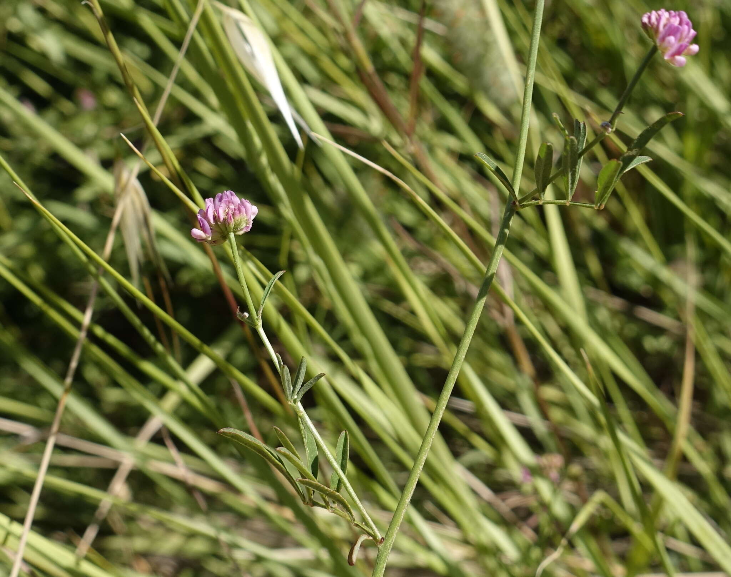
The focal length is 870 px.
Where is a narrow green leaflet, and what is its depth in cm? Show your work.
Pixel: (261, 453)
Edge pixels: (226, 427), (303, 495)
Size in the image = √((303 − 226)² + (495 − 427)²) = 103 px
Physical size ≈ 2.1 cm
Distance from the camera = focal length × physical size ÷ size in the image = 870 × 2.1 ÷ 103 = 17.7 cm
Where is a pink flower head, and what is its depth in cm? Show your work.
Pixel: (223, 218)
Edge pixels: (191, 235), (251, 204)
Size in the image = √((251 − 191)² + (235 − 204)²) = 68 px
Physical size ≈ 1.4 cm
Distance from the camera = focal length × physical size ÷ size in the image = 870 × 1.4 ÷ 68 = 17.9 cm
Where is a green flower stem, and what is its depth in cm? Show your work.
Pixel: (299, 404)
Edge pixels: (229, 236), (376, 540)
Size in the image = √((376 − 229)² + (540 − 236)²) = 338 px
Physical size ≈ 6.8 cm
Distance from the camera = focal length × physical size ÷ size in the image = 870 × 6.8 ÷ 338 = 17.5 cm
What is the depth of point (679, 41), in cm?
18.5
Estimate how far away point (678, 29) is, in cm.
18.3
